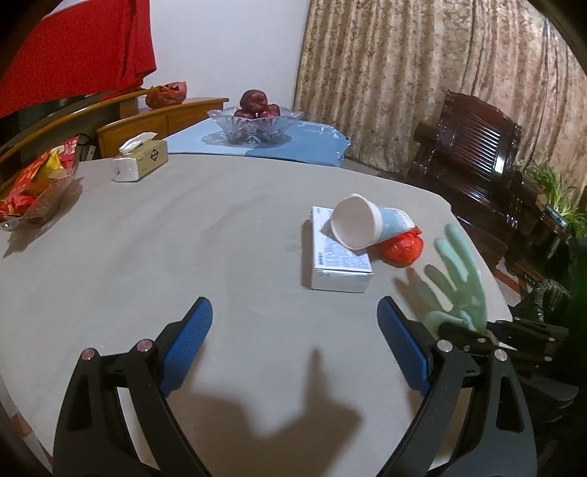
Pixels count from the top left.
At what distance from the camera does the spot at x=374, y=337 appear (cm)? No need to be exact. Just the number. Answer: 18
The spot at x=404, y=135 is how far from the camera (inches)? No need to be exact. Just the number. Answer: 69
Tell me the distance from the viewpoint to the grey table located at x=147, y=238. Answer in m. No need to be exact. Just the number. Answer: 0.25
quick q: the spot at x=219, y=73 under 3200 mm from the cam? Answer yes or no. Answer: yes
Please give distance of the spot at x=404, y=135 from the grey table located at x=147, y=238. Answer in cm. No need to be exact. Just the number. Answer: 215
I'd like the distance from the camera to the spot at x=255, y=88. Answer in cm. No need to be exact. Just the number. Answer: 172
